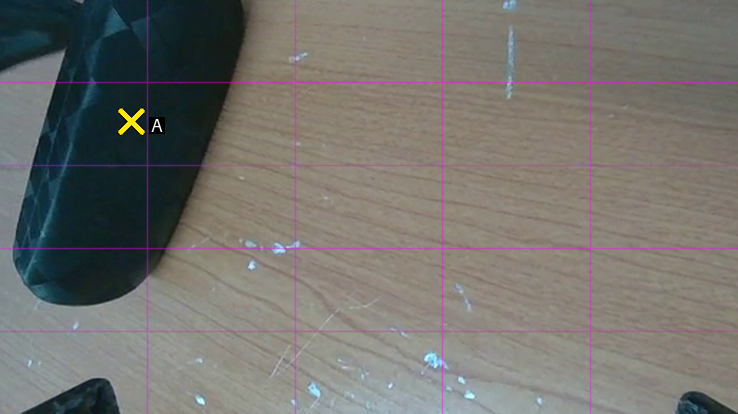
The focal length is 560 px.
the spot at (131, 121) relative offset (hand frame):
left: 4.1 inches, up: 0.2 inches and forward: 5.6 inches
